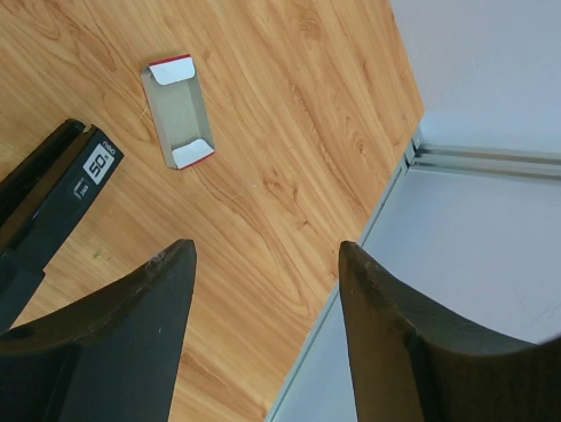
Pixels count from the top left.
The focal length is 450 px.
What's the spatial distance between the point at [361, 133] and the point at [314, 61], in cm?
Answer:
11.9cm.
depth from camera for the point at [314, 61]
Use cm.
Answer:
43.2cm.
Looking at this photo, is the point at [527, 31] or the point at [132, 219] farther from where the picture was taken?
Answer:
The point at [527, 31].
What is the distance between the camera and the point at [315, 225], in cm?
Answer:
47.8cm.
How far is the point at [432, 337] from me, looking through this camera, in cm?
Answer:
7.3cm.
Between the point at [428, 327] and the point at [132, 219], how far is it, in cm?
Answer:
26.7cm.
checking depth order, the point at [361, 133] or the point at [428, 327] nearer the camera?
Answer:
The point at [428, 327].
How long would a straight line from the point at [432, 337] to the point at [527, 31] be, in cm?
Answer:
49.9cm.
